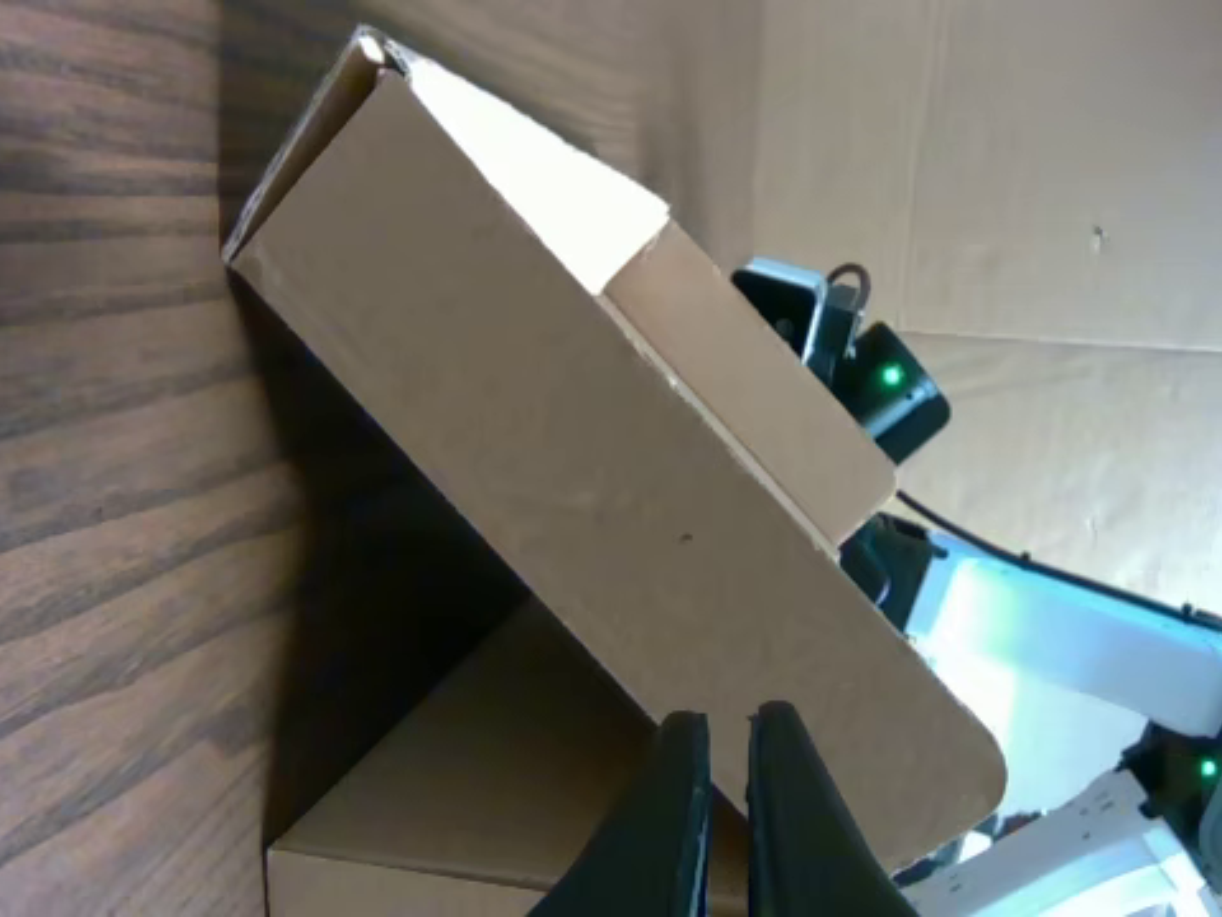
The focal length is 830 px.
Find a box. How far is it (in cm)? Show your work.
Position in the image: (490, 281)
Edges: (317, 95), (983, 814)
Apparent size = √((983 - 317)² + (814 - 95)²) = 980 px
Actual size ≈ 13.6 cm
Depth = focal length · actual size / apparent size = 830 · 13.6 / 980 = 11.5 cm
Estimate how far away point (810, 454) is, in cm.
32.0
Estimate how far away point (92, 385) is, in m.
0.101
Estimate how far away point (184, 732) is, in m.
0.120
